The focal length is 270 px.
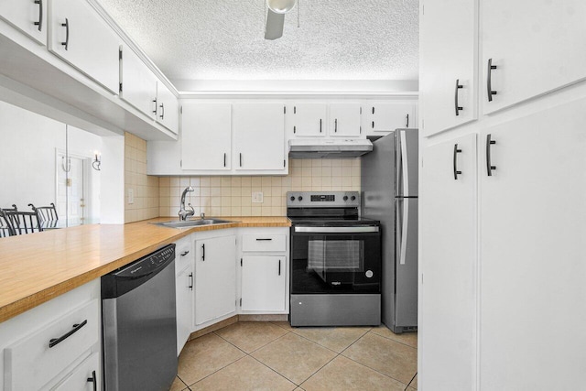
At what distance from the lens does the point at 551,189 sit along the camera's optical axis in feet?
2.09

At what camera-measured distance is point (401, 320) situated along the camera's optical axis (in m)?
2.20

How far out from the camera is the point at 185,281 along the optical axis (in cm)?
190

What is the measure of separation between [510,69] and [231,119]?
92.4 inches

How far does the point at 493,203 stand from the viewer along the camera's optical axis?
81 cm

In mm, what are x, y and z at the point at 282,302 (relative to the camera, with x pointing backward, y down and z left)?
(-2398, 952, 94)

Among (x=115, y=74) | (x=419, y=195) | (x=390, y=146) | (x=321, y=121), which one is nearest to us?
(x=419, y=195)

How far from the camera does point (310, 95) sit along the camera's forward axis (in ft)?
8.93

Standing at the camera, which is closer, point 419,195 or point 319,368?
point 419,195

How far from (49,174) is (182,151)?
3969mm

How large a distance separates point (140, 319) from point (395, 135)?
2100 mm

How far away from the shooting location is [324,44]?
89.8 inches

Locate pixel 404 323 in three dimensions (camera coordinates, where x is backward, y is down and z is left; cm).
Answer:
(-220, 105, -91)

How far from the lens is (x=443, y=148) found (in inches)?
41.9

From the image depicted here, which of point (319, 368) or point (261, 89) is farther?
point (261, 89)

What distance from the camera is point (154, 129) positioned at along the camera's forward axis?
2.26 m

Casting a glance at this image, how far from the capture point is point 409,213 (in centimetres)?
217

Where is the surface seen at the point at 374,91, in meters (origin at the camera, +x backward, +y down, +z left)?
(-2.95, -1.14, -0.89)

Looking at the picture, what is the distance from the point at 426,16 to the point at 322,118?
1.58m

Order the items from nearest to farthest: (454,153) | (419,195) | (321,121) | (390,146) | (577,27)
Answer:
(577,27)
(454,153)
(419,195)
(390,146)
(321,121)

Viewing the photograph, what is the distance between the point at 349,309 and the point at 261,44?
2.38 meters

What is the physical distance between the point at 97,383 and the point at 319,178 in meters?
2.45
